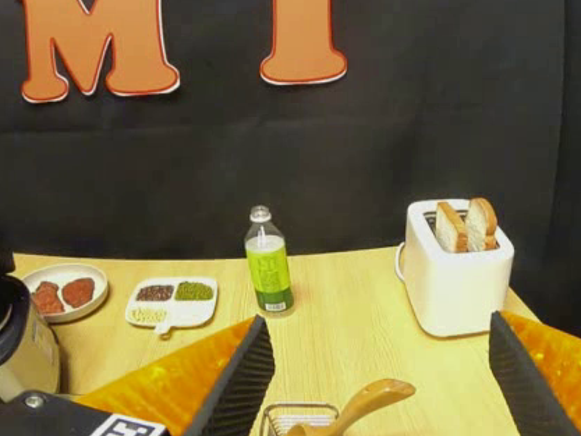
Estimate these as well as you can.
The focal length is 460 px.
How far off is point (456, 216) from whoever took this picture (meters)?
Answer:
0.583
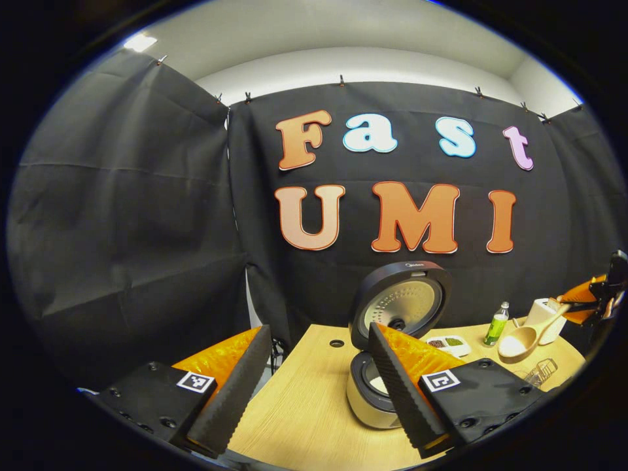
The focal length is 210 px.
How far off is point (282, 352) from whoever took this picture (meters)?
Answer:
1.190
